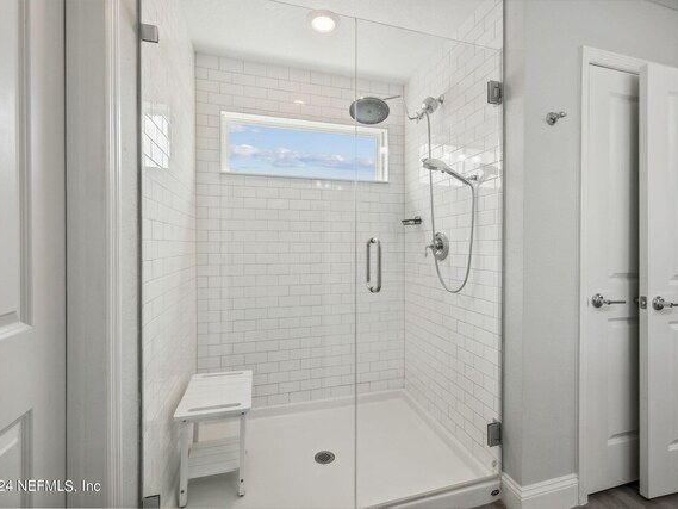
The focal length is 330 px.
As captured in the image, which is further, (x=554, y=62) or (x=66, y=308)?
(x=554, y=62)

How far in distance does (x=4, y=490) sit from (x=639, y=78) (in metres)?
2.85

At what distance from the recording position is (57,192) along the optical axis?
39.3 inches

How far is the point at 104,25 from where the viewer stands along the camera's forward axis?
1.02m

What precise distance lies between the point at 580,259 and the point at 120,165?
76.5 inches

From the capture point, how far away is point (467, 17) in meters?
1.83

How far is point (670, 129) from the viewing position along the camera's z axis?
1559mm

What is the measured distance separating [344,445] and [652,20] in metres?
2.77

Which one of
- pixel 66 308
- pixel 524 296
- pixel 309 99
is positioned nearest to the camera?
pixel 66 308

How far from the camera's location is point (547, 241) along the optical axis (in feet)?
4.96

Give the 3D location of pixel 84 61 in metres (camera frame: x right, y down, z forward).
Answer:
(-0.77, -0.58, 1.02)

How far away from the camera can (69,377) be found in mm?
1033

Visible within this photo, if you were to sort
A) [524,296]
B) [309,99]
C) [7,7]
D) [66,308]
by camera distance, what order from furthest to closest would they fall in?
[309,99]
[524,296]
[66,308]
[7,7]

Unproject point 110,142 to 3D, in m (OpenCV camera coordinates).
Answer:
(-0.70, -0.34, 1.04)

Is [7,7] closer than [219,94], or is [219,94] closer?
[7,7]

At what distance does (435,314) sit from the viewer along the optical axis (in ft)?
6.08

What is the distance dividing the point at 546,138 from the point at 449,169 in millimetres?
470

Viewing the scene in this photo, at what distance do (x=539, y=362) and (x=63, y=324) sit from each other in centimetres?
187

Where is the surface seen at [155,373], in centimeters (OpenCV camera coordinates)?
(-73, 48, 134)

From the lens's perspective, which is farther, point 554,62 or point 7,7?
point 554,62

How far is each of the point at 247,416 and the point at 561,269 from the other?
167cm

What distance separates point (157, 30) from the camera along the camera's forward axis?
128 centimetres

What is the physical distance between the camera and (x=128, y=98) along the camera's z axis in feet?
3.74
